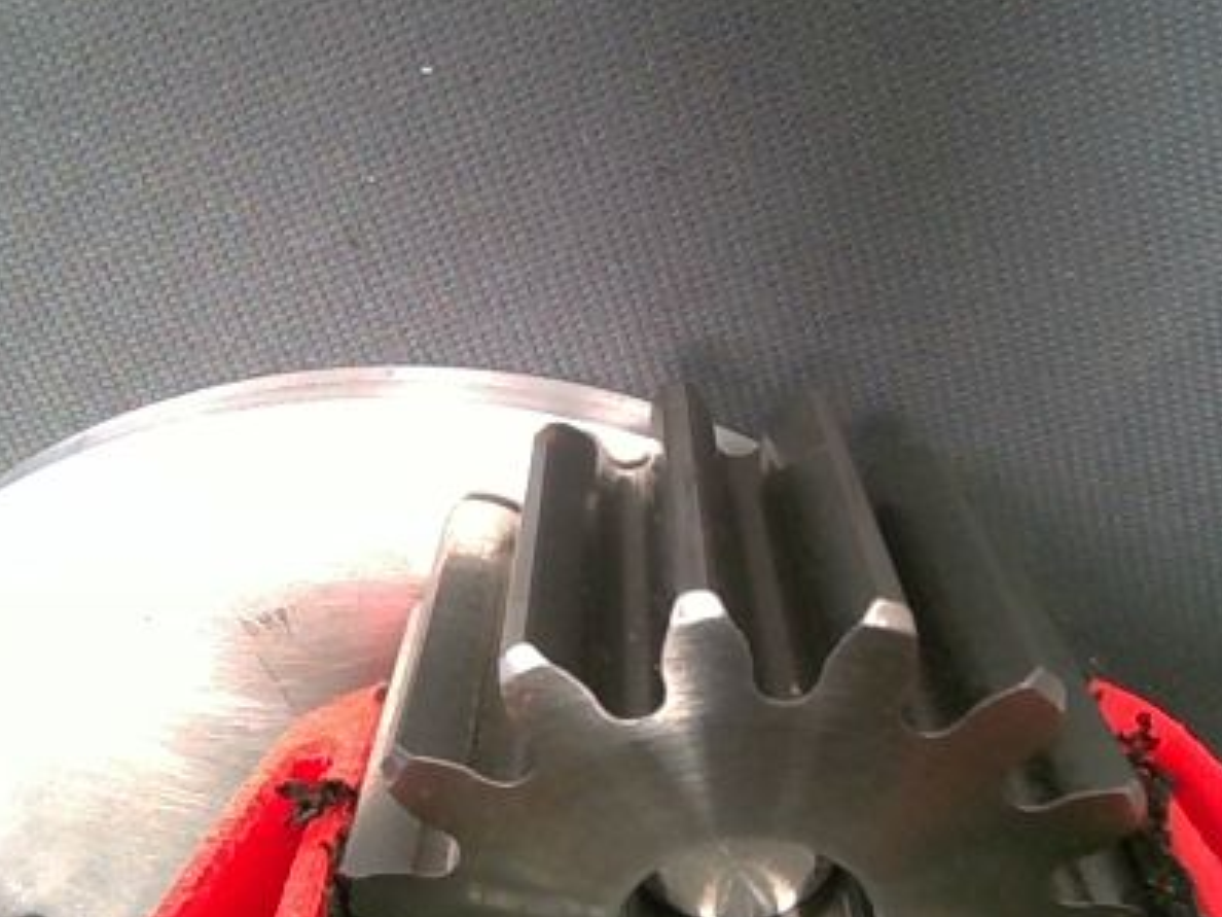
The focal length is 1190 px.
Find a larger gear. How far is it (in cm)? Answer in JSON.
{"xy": [760, 887], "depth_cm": 7.7}
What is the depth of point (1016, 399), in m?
0.10
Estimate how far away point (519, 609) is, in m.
0.07
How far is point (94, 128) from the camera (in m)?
0.09
